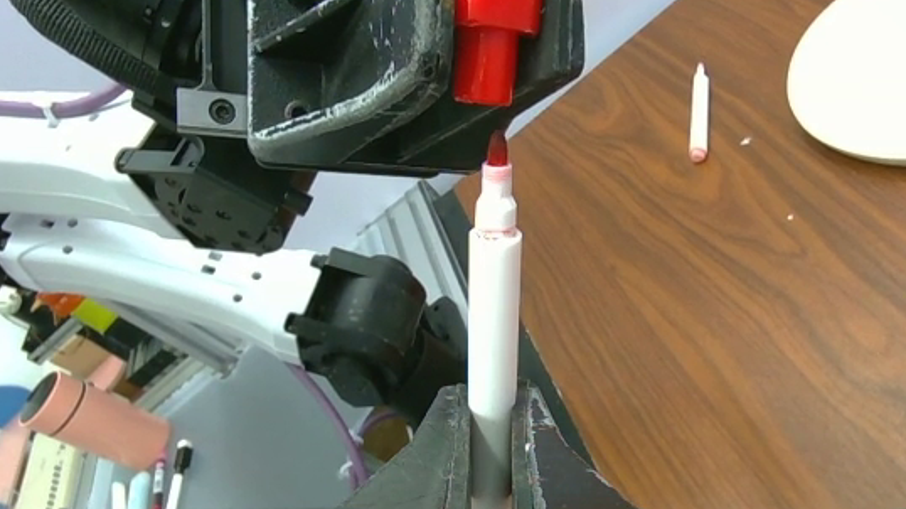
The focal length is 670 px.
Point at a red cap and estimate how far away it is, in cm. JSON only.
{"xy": [487, 51], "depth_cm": 9.3}
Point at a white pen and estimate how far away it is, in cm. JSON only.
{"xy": [494, 278], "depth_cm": 11.5}
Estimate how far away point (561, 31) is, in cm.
9.6
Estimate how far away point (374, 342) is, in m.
0.410
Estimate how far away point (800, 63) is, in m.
0.476
